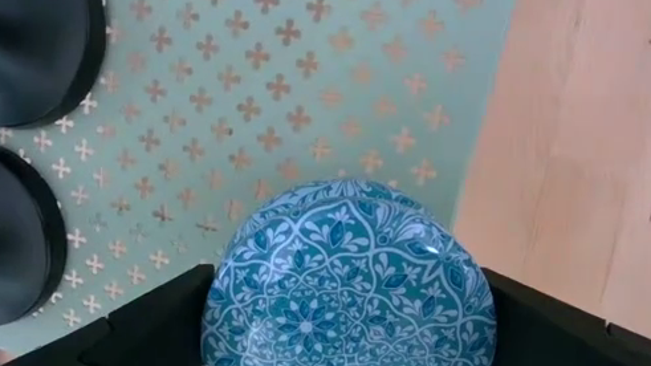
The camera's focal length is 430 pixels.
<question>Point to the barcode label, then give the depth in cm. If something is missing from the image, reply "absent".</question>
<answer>absent</answer>
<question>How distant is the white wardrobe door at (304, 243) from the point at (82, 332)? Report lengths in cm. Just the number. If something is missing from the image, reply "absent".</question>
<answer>absent</answer>
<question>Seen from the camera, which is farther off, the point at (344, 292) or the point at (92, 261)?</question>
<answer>point at (92, 261)</answer>
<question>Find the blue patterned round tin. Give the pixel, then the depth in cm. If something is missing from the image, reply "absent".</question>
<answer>(349, 312), 8.7cm</answer>
